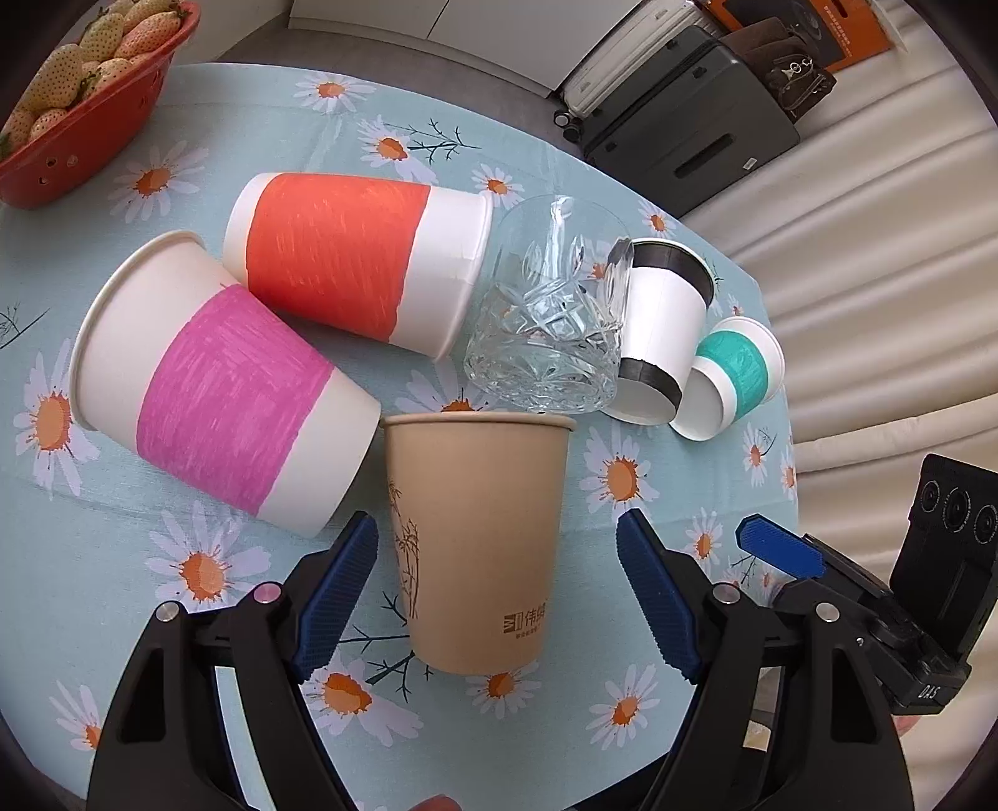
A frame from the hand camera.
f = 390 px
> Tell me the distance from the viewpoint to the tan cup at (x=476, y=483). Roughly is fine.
107 mm
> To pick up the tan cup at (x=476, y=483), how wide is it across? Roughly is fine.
53 mm
